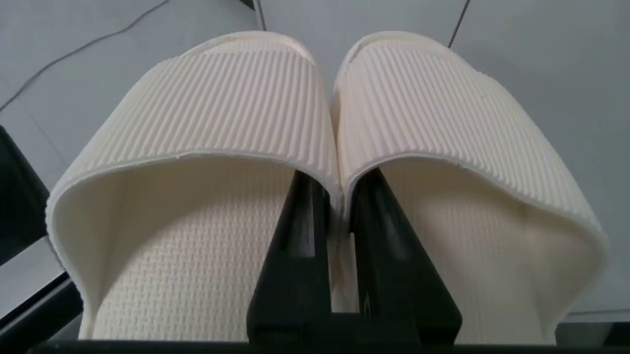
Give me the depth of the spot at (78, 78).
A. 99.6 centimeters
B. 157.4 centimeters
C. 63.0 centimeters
A
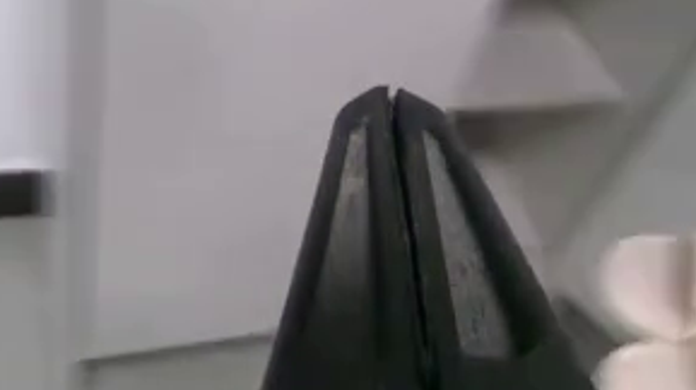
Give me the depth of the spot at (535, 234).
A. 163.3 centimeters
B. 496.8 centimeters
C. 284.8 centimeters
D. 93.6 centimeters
D
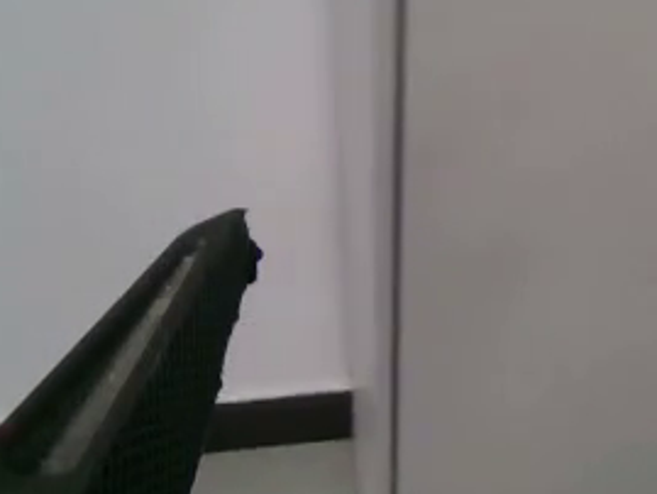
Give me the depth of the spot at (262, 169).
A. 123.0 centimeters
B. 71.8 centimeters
B
